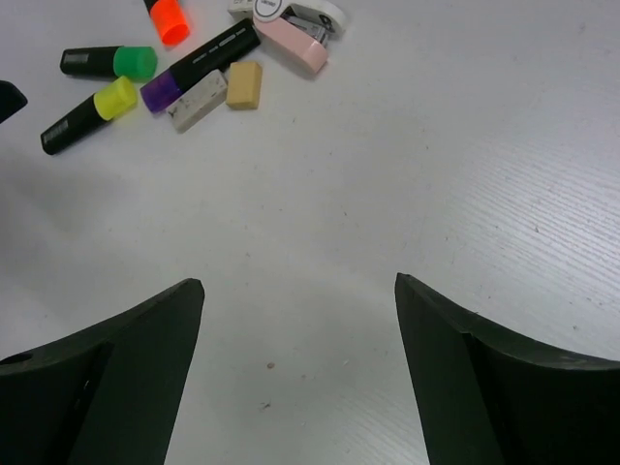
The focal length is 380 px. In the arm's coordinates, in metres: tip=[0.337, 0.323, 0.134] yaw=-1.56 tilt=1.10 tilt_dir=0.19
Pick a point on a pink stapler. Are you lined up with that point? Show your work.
Pink stapler: at (295, 39)
Spot straight below the gripper: (357, 294)
Error right in the picture ≈ -0.029 m
Error up in the picture ≈ 0.171 m
Picture right, in the arm's axes = (cos(yaw), sin(yaw)) = (cos(-1.56), sin(-1.56)) = (0.011, -1.000)
Picture up, in the arm's axes = (-sin(yaw), cos(yaw)) = (1.000, 0.011)
Move = error right · picture right + error up · picture up = -0.029 · (0.011, -1.000) + 0.171 · (1.000, 0.011) = (0.171, 0.031) m
Target = tip + move = (0.337, 0.323) + (0.171, 0.031) = (0.508, 0.354) m
Distance to move = √(0.171² + 0.031²) = 0.174 m
Lined up (within 0.02 m)? 0.174 ≥ 0.02, so no
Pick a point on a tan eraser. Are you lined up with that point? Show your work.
Tan eraser: at (243, 84)
Spot straight below the gripper: (357, 294)
Error right in the picture ≈ -0.075 m
Error up in the picture ≈ 0.154 m
Picture right, in the arm's axes = (cos(yaw), sin(yaw)) = (cos(-1.56), sin(-1.56)) = (0.011, -1.000)
Picture up, in the arm's axes = (-sin(yaw), cos(yaw)) = (1.000, 0.011)
Move = error right · picture right + error up · picture up = -0.075 · (0.011, -1.000) + 0.154 · (1.000, 0.011) = (0.153, 0.077) m
Target = tip + move = (0.337, 0.323) + (0.153, 0.077) = (0.490, 0.400) m
Distance to move = √(0.153² + 0.077²) = 0.171 m
Lined up (within 0.02 m)? 0.171 ≥ 0.02, so no
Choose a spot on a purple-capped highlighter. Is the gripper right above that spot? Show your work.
Purple-capped highlighter: at (199, 66)
Spot straight below the gripper: (357, 294)
Error right in the picture ≈ -0.112 m
Error up in the picture ≈ 0.175 m
Picture right, in the arm's axes = (cos(yaw), sin(yaw)) = (cos(-1.56), sin(-1.56)) = (0.011, -1.000)
Picture up, in the arm's axes = (-sin(yaw), cos(yaw)) = (1.000, 0.011)
Move = error right · picture right + error up · picture up = -0.112 · (0.011, -1.000) + 0.175 · (1.000, 0.011) = (0.174, 0.114) m
Target = tip + move = (0.337, 0.323) + (0.174, 0.114) = (0.511, 0.437) m
Distance to move = √(0.174² + 0.114²) = 0.208 m
Lined up (within 0.02 m)? 0.208 ≥ 0.02, so no
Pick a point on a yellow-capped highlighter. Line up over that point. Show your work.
Yellow-capped highlighter: at (87, 110)
Spot straight below the gripper: (357, 294)
Error right in the picture ≈ -0.223 m
Error up in the picture ≈ 0.158 m
Picture right, in the arm's axes = (cos(yaw), sin(yaw)) = (cos(-1.56), sin(-1.56)) = (0.011, -1.000)
Picture up, in the arm's axes = (-sin(yaw), cos(yaw)) = (1.000, 0.011)
Move = error right · picture right + error up · picture up = -0.223 · (0.011, -1.000) + 0.158 · (1.000, 0.011) = (0.156, 0.225) m
Target = tip + move = (0.337, 0.323) + (0.156, 0.225) = (0.493, 0.548) m
Distance to move = √(0.156² + 0.225²) = 0.274 m
Lined up to begin with (within 0.02 m)? 0.274 ≥ 0.02, so no
